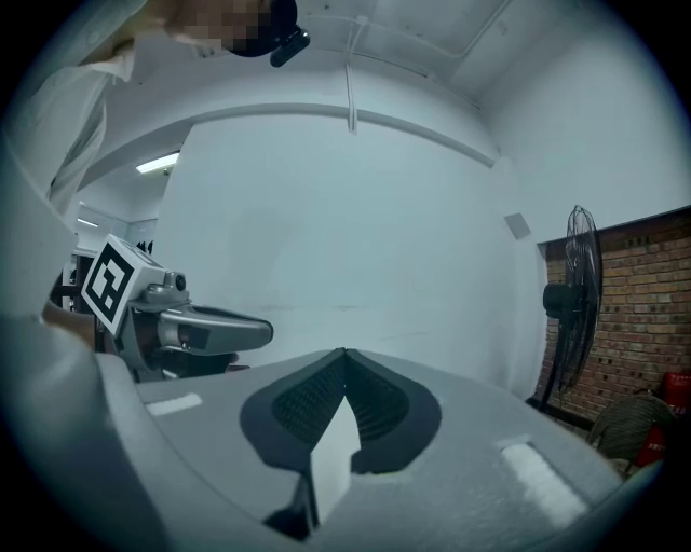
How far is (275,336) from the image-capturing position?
1.929ft

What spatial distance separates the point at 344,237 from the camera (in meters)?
0.671

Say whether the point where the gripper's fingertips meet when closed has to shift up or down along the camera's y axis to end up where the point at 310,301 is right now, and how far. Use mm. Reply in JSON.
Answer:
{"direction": "down", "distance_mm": 57}

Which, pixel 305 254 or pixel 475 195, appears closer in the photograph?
pixel 305 254

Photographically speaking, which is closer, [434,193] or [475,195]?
[434,193]

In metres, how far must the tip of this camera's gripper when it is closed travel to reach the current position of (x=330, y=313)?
0.546

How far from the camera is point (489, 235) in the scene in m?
0.878

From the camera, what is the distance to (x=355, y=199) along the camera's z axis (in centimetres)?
69.2

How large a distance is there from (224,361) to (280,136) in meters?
0.941

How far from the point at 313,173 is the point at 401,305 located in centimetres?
71.5

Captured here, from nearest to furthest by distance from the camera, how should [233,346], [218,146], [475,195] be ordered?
[233,346] → [218,146] → [475,195]

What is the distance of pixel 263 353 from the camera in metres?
0.572

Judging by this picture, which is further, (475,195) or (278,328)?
(475,195)

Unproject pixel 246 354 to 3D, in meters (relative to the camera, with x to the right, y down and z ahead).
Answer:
(-0.400, 0.325, 0.557)

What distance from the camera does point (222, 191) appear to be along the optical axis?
0.574m

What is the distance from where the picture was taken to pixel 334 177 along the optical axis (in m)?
0.678

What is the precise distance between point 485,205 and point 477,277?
541 mm

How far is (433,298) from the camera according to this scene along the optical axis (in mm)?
744

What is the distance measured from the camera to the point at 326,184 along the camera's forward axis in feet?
2.194

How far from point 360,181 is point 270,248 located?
49.9 cm

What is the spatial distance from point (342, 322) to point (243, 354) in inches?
16.81

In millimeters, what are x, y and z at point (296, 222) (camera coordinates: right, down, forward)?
(-205, -207, 634)

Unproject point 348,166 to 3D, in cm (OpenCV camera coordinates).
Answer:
(0.7, -50.7, 69.6)

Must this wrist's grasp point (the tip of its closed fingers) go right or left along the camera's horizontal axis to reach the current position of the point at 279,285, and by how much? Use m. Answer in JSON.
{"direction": "left", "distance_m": 0.255}

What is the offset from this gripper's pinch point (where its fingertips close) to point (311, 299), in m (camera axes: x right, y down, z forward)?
(-0.131, 0.049, 0.521)

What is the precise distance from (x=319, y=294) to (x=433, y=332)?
1.932 feet

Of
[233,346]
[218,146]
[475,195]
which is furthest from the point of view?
[475,195]
